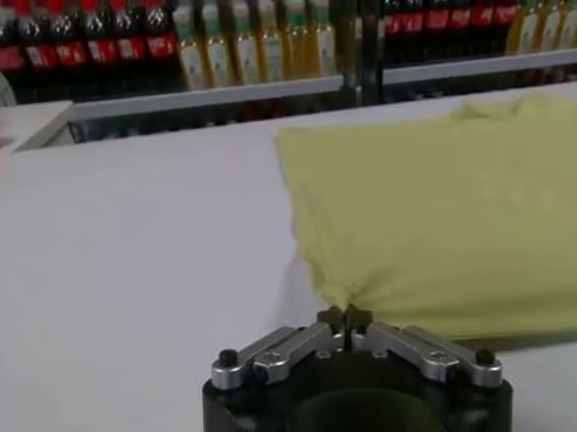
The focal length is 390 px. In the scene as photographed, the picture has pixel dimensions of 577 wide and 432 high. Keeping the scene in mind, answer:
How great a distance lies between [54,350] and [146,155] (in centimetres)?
32.2

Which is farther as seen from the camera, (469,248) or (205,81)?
(205,81)

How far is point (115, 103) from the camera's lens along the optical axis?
1.043 m

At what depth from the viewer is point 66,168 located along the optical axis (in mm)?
532

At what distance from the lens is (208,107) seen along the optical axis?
3.962ft

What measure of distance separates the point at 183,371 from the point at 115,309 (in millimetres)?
88

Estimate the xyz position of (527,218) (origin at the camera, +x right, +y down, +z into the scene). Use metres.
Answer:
(0.209, 0.002, 0.322)

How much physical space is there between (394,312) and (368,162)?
226 millimetres

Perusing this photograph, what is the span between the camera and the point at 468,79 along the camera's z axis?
51.82 inches

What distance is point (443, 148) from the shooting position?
454 mm

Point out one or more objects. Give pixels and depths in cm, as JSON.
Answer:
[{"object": "cloth", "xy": [496, 210], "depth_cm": 33.7}]

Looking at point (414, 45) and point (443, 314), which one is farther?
point (414, 45)

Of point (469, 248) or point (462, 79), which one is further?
point (462, 79)

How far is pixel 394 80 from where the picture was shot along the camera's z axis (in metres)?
1.098

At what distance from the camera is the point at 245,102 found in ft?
3.957

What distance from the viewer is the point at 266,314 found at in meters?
0.282

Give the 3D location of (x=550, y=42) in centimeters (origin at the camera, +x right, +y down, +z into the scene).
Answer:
(80.6, -53.4, 112.9)

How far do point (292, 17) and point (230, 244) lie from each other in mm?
870
